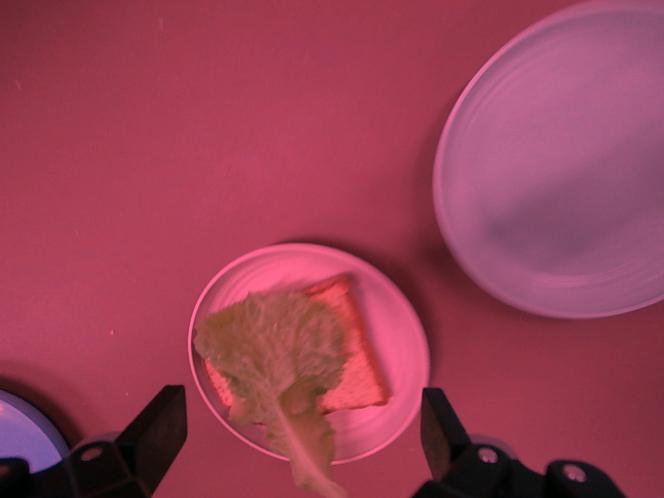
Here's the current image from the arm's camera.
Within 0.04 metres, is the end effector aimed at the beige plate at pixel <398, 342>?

No

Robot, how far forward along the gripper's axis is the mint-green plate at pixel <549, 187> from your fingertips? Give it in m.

0.126 metres

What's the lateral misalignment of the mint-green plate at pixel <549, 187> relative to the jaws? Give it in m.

0.163 metres to the right

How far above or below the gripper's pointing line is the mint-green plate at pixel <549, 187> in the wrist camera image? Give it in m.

0.090 metres up

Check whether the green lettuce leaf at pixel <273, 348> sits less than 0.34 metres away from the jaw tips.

Yes

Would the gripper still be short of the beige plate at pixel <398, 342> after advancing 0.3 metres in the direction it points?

No

